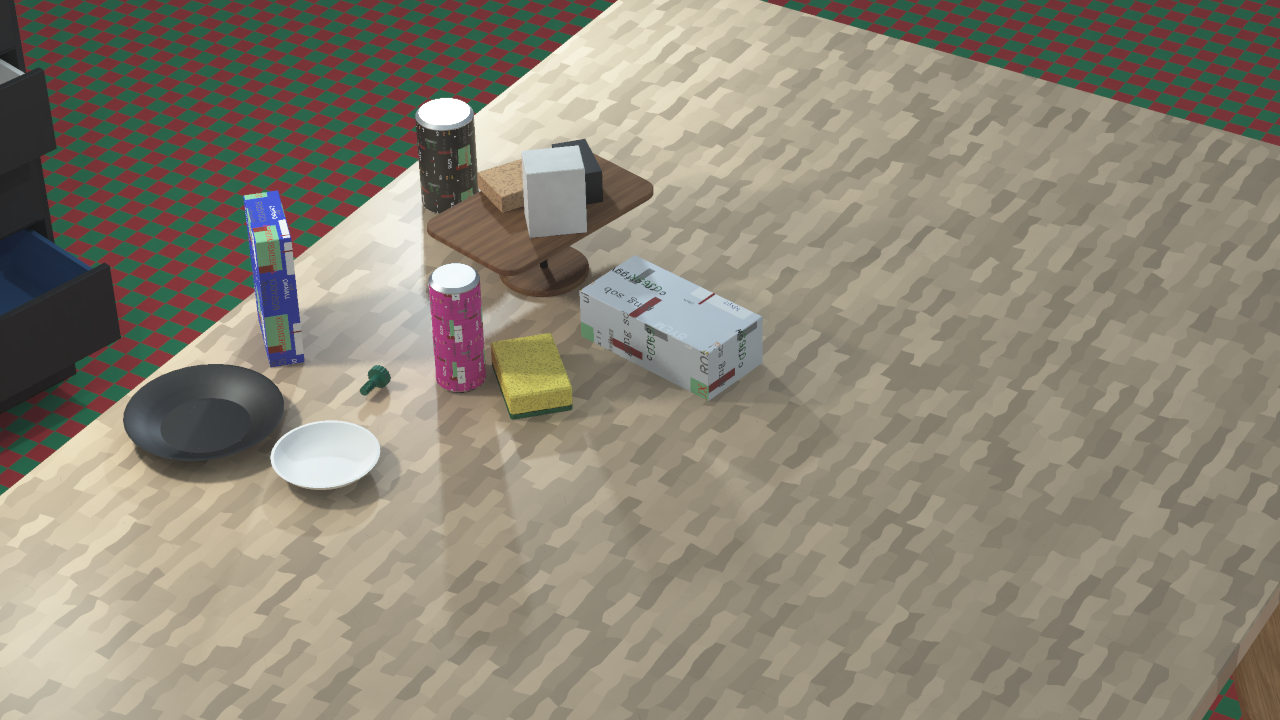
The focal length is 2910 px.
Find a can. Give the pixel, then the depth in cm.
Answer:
(457, 327), 300.0 cm

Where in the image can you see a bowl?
(325, 454)

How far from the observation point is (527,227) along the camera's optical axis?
3.146 m

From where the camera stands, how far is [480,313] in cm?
301.3

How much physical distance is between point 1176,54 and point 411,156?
138.9 cm

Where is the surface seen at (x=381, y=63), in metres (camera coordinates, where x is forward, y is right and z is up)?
(5.254, -0.467, 0.536)

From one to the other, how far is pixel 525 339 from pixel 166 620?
52.5cm

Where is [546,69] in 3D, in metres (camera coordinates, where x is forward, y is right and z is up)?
(3.589, -0.115, 0.358)

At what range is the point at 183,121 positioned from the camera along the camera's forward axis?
510.6cm

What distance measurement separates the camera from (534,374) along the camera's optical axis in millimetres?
3027

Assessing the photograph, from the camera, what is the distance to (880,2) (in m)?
5.397

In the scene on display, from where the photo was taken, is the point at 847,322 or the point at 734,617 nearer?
the point at 734,617

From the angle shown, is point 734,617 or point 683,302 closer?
point 734,617

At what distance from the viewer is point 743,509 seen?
2889 mm

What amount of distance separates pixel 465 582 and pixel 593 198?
0.551m

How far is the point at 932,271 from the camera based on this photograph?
3.218m

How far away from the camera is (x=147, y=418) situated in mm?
3012

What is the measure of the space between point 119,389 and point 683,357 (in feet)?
5.492

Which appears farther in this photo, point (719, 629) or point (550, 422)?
point (550, 422)
